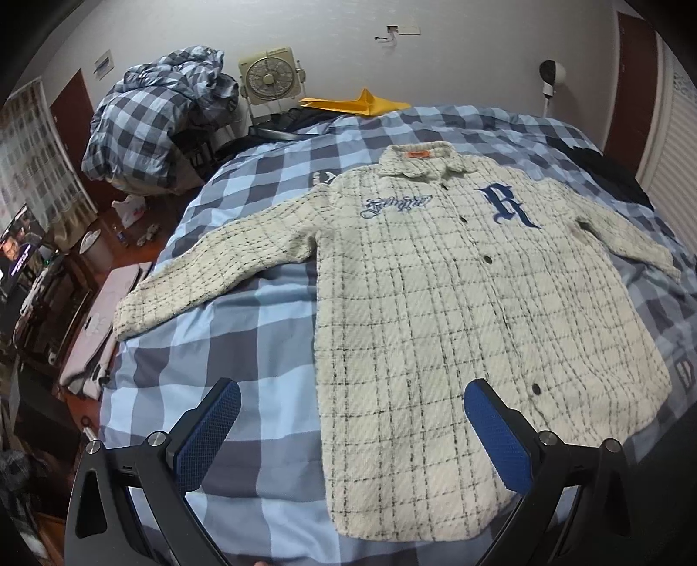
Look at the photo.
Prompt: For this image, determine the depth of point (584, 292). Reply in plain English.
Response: Its depth is about 304 mm.

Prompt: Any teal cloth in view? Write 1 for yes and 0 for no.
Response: 0

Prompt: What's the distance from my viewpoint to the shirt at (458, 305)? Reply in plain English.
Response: Somewhere near 320 mm.

